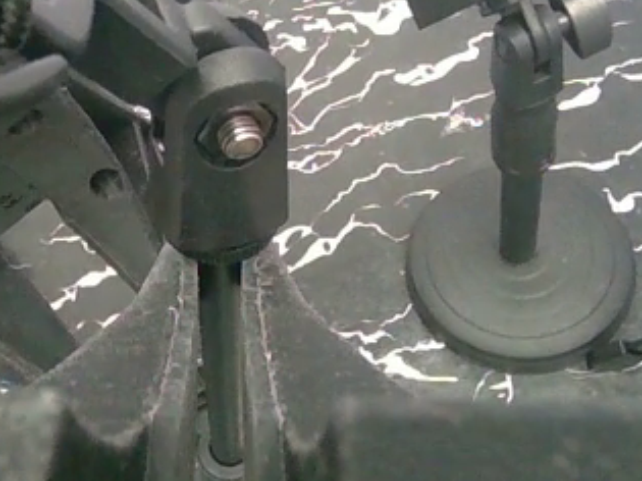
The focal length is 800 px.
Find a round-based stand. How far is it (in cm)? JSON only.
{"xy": [530, 316], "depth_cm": 37.8}
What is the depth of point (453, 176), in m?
0.446
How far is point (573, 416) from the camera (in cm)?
3.4
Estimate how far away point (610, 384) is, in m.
0.367
